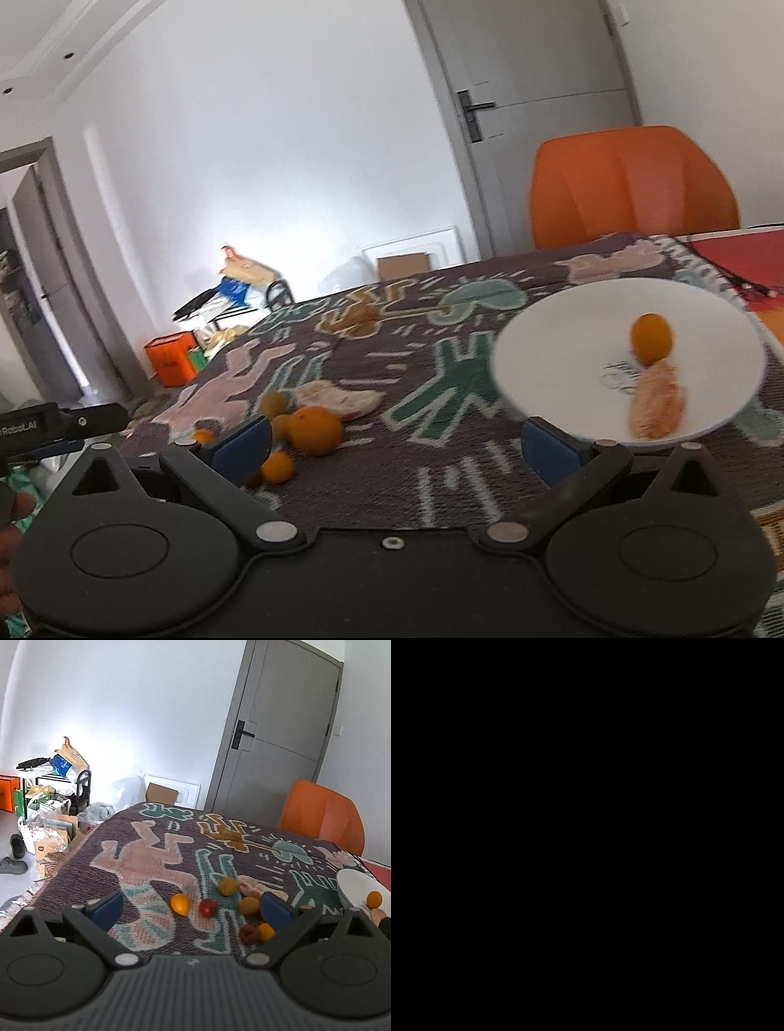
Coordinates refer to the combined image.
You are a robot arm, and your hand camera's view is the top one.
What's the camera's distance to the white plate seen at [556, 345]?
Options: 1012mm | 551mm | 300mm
300mm

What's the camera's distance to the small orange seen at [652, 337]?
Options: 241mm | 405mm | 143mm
241mm

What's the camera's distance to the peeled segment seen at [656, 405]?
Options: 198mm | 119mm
198mm

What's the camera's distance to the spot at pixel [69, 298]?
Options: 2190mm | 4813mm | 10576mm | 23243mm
2190mm

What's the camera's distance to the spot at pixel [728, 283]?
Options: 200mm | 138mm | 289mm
289mm

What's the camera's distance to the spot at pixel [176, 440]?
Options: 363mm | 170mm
363mm

